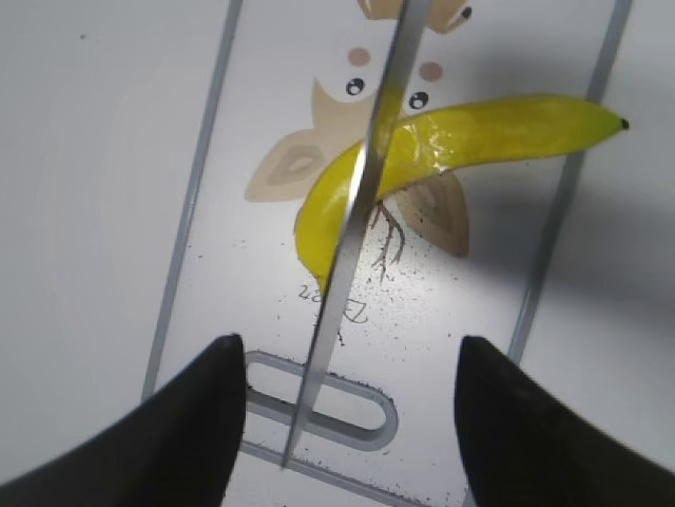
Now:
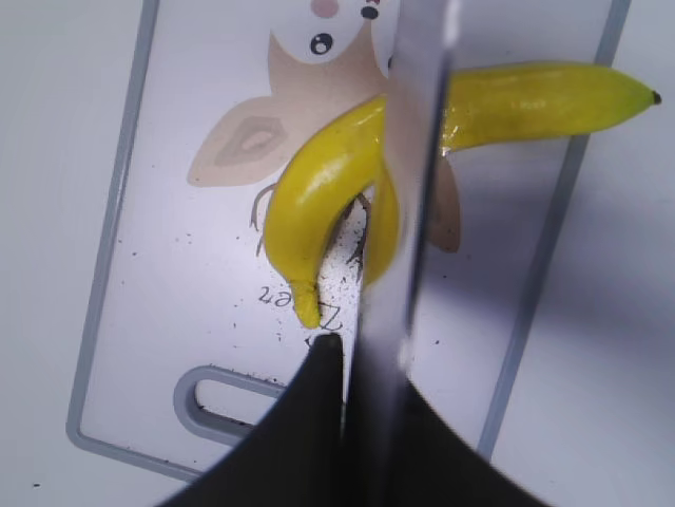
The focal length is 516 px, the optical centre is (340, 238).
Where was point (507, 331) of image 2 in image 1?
[510, 327]
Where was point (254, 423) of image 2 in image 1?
[293, 402]
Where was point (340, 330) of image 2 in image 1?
[365, 323]
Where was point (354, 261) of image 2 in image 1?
[378, 264]
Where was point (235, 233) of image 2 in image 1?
[281, 240]
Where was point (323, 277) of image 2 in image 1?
[353, 277]
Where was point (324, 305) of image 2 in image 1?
[352, 302]
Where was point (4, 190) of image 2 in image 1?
[105, 205]
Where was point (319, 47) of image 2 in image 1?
[353, 89]
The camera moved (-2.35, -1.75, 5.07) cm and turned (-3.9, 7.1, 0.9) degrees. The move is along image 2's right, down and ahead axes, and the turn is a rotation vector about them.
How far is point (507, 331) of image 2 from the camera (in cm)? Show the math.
Match in image 1: (510, 327)
Lens distortion: small
Without the rotation = (510, 327) rotated by (3.9, -7.1, -0.9) degrees = (441, 287)
Shift in x = 441 - 507 = -66 px
Pixels from centre = 441 - 340 = 101 px
Depth = (focal length * move right - pixels from centre * move ahead) / shift = (516 * (-2.35) - 101 * 5.07) / (-66) = (-1212.6 - 512.07) / (-66) = -1724.67 / (-66) = 26.1 cm
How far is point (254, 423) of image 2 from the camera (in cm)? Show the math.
Match in image 1: (293, 402)
Lens distortion: small
Without the rotation = (293, 402) rotated by (3.9, -7.1, -0.9) degrees = (231, 368)
Shift in y = 368 - 423 = -55 px
Pixels from centre = 368 - 238 = 130 px
Depth = (focal length * move down - pixels from centre * move ahead) / shift = (516 * (-1.75) - 130 * 5.07) / (-55) = (-903 - 659.1) / (-55) = -1562.1 / (-55) = 28.4 cm
